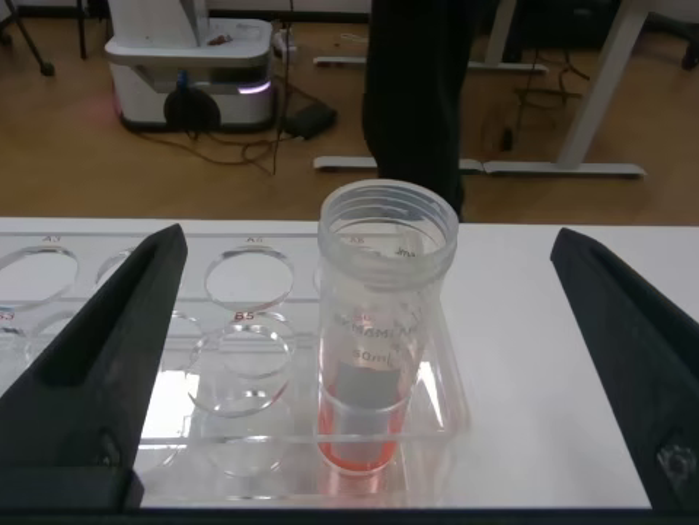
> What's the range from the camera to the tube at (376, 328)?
It's about 108 millimeters away.
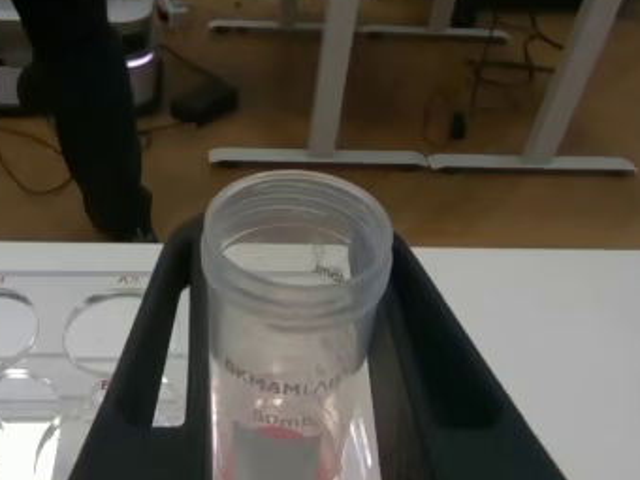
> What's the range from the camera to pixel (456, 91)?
It's about 2156 millimeters away.
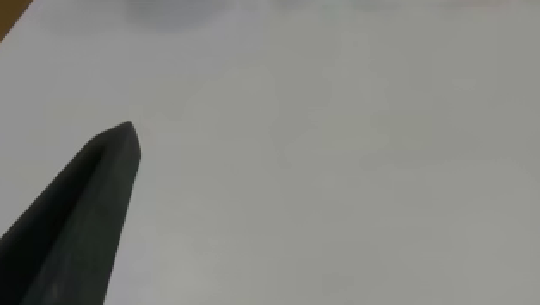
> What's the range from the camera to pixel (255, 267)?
It's about 275 millimeters away.
